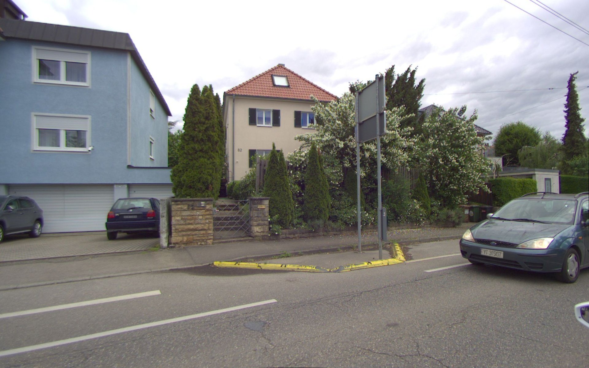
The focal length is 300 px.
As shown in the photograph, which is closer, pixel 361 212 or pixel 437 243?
pixel 437 243

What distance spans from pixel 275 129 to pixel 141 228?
1320 cm

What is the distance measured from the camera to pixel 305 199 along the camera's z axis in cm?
1022

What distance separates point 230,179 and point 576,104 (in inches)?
1262

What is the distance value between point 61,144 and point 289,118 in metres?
14.0

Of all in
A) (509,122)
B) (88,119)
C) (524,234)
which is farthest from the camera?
(509,122)

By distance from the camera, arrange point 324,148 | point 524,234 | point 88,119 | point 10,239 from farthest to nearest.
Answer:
1. point 88,119
2. point 324,148
3. point 10,239
4. point 524,234

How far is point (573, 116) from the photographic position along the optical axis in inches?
1093

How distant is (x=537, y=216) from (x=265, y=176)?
272 inches

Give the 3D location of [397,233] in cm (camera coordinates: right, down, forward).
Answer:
(325, 147, 974)

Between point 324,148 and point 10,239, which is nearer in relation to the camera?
point 10,239

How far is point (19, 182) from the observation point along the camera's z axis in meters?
12.9

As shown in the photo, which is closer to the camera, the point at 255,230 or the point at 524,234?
the point at 524,234

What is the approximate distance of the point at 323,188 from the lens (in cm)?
1048

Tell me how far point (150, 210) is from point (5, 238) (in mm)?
3603

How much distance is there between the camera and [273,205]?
953 centimetres

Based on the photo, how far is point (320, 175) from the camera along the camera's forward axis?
10.4 m

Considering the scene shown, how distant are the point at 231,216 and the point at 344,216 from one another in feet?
13.6

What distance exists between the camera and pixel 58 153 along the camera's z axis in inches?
511

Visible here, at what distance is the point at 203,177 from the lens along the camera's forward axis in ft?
29.4

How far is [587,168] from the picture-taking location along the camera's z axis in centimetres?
2505

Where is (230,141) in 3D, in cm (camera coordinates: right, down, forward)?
(-472, -306, 2158)

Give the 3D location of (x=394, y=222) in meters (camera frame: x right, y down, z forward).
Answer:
(3.92, 1.41, 12.15)
